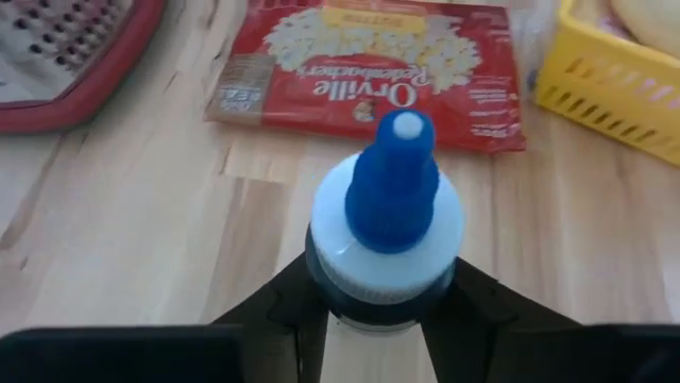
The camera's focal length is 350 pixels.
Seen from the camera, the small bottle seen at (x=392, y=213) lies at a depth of 4.8 cm.
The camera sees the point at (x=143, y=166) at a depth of 17.8 cm.
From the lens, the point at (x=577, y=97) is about 17.1 cm away.
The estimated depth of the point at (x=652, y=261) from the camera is 15.9 cm.
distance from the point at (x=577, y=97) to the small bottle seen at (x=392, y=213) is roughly 17.4 cm
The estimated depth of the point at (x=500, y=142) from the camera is 16.7 cm.
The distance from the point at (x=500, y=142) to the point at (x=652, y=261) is 8.9 cm.
